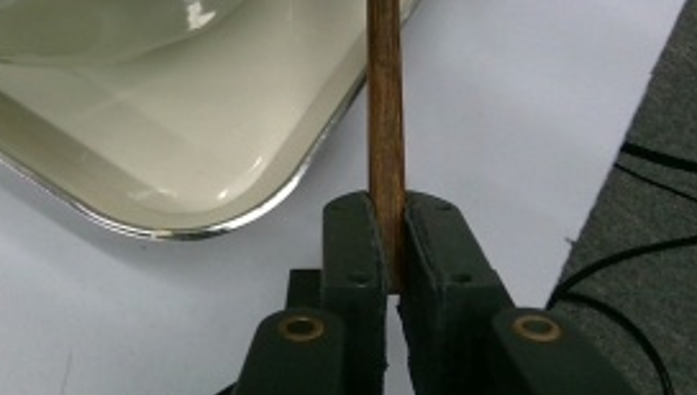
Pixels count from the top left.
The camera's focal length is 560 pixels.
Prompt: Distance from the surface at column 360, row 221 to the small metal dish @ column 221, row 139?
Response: approx. 0.051 m

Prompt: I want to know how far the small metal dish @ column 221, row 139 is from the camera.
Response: approx. 0.128 m

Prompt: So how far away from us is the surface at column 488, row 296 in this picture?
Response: approx. 0.075 m

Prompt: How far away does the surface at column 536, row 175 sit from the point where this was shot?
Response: approx. 0.143 m

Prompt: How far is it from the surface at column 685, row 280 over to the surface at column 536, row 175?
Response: approx. 0.861 m

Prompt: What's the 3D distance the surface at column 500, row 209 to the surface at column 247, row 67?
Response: approx. 0.071 m

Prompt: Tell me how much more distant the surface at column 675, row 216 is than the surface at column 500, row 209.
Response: approx. 0.738 m

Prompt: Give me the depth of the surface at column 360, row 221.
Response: approx. 0.092 m

